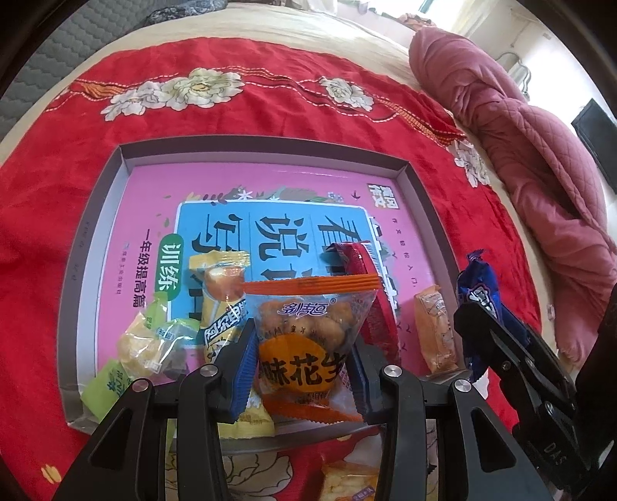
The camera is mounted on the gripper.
camera proximity pixel 270,379 vs the pink box lid near 266,152: Pixel 270,379.
Euclidean the pink box lid near 266,152–pixel 156,145: 105mm.
further back: the red bedspread near 231,115 or the orange peanut packet near 308,339: The red bedspread.
distance camera to pixel 478,301: 97mm.
depth of pixel 486,389: 166mm.
real distance the orange peanut packet near 308,339 to pixel 270,379: 32mm.
pixel 265,264 depth: 171mm.
camera-to-pixel 156,145 distance: 166mm.
